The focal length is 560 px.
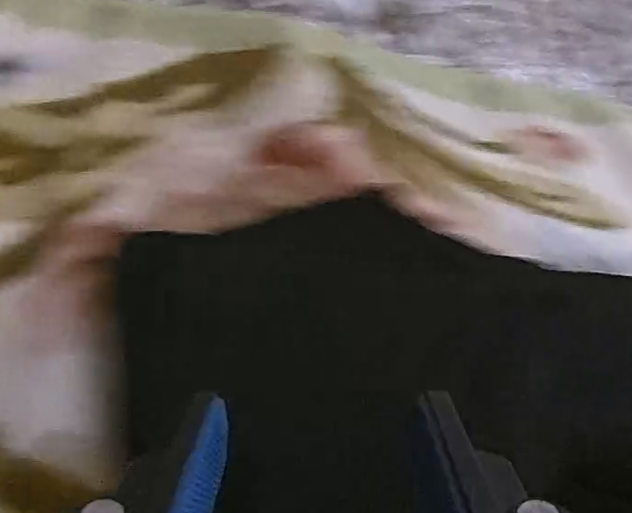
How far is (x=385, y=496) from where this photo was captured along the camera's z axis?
6.66 inches

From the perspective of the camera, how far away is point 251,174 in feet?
0.907

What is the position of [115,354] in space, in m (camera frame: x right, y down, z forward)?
(-0.071, 0.035, 0.189)

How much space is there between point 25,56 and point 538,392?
1.075 feet

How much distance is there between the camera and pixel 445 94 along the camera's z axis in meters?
0.450

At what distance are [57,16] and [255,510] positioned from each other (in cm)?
34.1

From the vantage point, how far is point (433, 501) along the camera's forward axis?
0.093 meters

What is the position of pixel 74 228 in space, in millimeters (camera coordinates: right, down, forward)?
(-102, -12, 222)

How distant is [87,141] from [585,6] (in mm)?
531

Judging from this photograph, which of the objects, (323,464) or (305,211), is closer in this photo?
(323,464)

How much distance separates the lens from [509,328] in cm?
24.3

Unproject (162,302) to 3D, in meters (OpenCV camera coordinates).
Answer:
(-0.055, 0.016, 0.194)

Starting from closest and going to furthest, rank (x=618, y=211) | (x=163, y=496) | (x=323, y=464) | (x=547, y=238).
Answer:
(x=163, y=496), (x=323, y=464), (x=547, y=238), (x=618, y=211)

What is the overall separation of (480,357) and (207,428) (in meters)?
0.150

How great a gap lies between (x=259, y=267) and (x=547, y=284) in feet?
0.509

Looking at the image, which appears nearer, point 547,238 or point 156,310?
point 156,310

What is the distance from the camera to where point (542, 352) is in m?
0.240

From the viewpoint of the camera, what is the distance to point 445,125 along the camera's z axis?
0.407m

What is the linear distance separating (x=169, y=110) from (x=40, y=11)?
0.477 feet

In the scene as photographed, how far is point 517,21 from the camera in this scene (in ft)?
1.695

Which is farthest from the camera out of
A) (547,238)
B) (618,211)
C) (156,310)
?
(618,211)

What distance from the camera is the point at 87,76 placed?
0.955 feet

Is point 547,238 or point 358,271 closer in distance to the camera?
point 358,271
